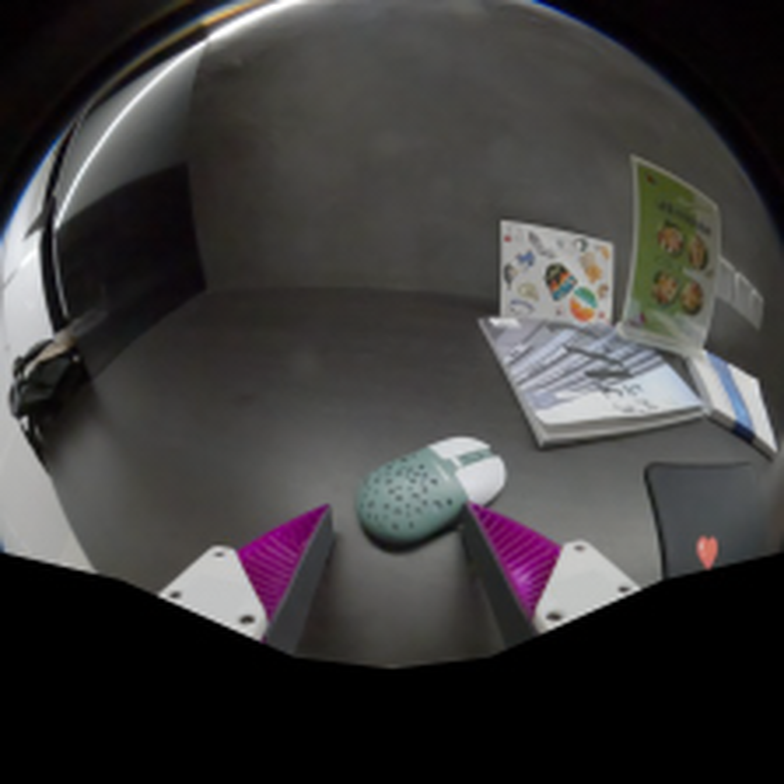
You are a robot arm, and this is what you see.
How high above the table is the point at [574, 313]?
0.026 m

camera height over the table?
0.189 m

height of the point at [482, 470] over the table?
0.029 m

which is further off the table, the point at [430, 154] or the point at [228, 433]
the point at [430, 154]

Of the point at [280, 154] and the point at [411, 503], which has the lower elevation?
the point at [411, 503]

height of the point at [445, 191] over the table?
0.190 m

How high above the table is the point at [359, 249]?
0.079 m

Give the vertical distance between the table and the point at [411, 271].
0.043 m

